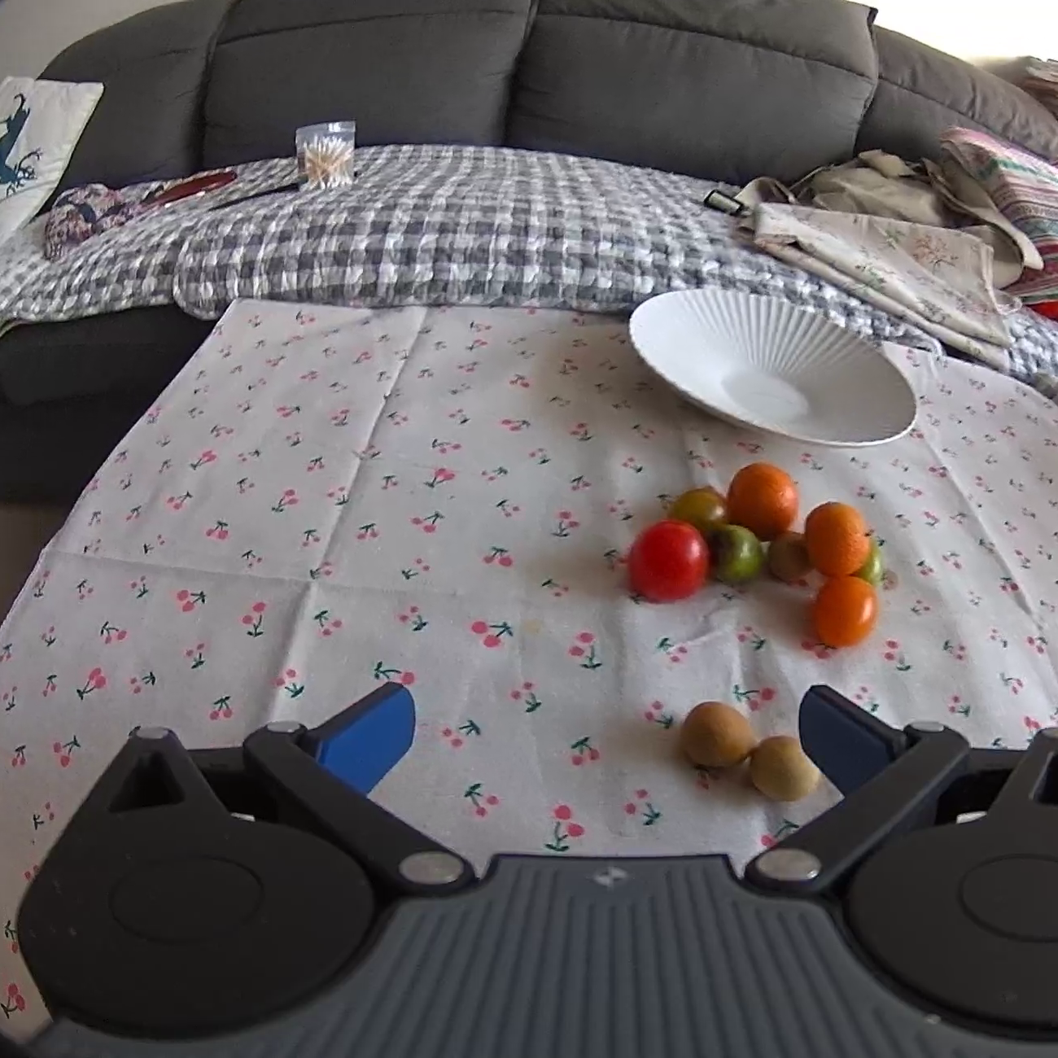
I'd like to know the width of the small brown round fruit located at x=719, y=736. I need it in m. 0.028
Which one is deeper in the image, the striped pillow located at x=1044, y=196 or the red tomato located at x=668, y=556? striped pillow
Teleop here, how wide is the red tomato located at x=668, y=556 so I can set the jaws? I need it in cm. 3.6
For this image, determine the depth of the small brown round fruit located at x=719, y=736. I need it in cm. 21.8
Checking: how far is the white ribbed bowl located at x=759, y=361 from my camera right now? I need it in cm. 45.9
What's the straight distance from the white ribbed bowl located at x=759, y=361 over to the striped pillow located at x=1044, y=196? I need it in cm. 61.5
